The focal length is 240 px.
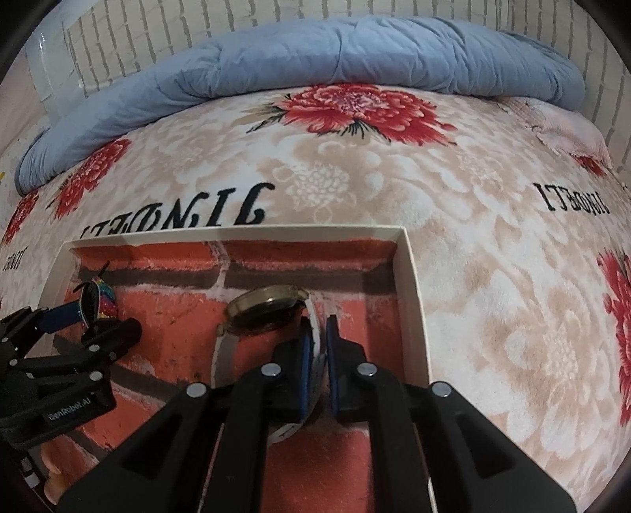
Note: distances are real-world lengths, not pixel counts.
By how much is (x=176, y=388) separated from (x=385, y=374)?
0.410ft

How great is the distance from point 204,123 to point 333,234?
34.4 cm

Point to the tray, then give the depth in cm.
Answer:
(414,284), 11.3 cm

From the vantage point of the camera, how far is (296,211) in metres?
0.195

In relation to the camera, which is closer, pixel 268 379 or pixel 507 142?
pixel 268 379

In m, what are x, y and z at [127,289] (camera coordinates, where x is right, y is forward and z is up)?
(-0.156, 0.156, -0.025)

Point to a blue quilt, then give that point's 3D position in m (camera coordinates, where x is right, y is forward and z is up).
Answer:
(316, 55), at (0.000, 0.336, 0.379)

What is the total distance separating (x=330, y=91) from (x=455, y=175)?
294 mm

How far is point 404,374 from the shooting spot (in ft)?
0.380

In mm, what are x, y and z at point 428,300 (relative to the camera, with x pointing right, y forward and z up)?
(69, 137, -25)

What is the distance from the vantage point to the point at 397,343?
12.7 centimetres

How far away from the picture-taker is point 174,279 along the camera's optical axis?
0.160 metres

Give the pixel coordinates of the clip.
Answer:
(99,300)

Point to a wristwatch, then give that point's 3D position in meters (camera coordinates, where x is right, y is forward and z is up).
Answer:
[264, 306], at (-0.023, 0.108, -0.022)

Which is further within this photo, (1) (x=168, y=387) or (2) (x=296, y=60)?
(2) (x=296, y=60)

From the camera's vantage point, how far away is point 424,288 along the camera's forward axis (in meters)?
0.141

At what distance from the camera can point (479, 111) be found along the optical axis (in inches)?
13.16

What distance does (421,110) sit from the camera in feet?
1.002

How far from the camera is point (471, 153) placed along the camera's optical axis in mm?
233

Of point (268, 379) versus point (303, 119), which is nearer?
point (268, 379)

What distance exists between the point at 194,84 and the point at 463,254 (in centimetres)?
53.7
